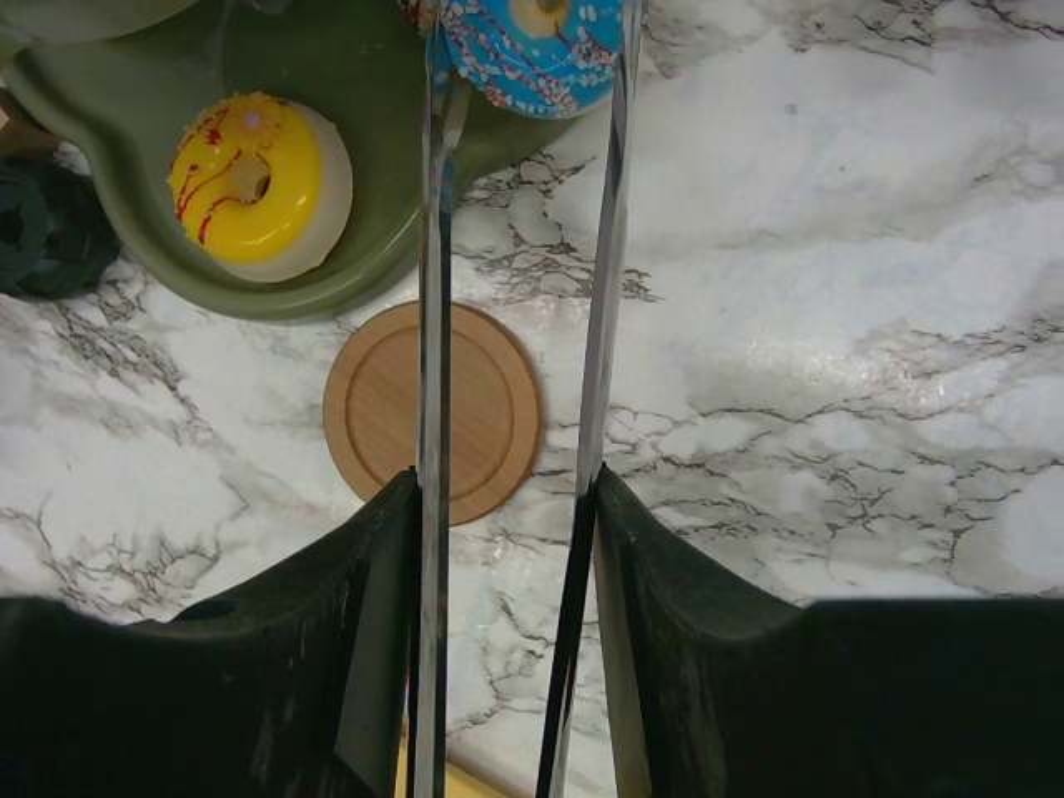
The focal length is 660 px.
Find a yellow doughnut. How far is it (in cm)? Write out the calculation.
Pixel: (260, 170)
Edge pixels: (181, 146), (343, 227)
Size in pixels = √((343 - 181)² + (227 - 146)²) = 181 px
Physical size ≈ 6.5 cm
Distance from the camera = focal length × physical size / size in pixels = 660 × 6.5 / 181 = 23.7 cm
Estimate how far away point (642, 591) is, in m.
0.08
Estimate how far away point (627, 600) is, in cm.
7.8
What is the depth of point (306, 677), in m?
0.06
